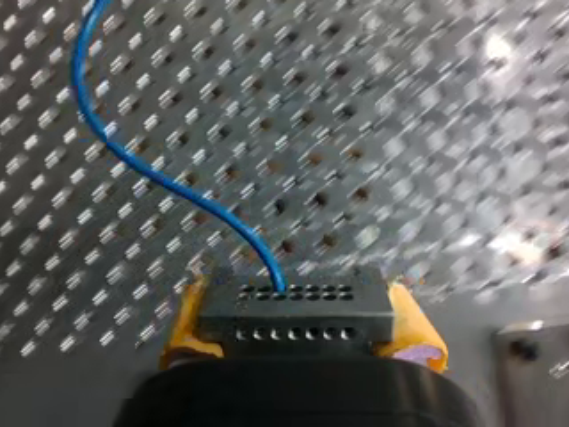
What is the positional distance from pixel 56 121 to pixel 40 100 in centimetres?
1.3

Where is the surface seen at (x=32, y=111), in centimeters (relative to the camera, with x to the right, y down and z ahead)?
(-12.1, -4.9, 26.1)

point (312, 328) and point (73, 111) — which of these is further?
point (73, 111)

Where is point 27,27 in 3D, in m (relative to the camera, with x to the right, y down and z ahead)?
(-0.124, -0.089, 0.262)

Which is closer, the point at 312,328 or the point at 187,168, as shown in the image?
the point at 312,328

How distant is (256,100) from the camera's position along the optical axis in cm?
25.2

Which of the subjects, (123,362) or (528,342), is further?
(123,362)

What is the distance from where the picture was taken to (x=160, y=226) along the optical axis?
0.25 m

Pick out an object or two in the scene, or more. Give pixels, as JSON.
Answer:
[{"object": "blue cable", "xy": [160, 178]}]

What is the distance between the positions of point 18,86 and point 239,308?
20.9cm

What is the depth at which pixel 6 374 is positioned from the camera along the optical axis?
0.26 meters

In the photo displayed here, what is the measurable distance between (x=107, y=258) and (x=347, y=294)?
0.564ft

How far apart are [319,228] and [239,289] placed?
134 millimetres

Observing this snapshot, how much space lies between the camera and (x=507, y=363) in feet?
0.77

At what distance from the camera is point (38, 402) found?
257 millimetres

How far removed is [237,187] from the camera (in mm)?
251

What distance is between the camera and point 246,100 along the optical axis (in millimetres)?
252

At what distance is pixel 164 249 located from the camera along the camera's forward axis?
25.3cm
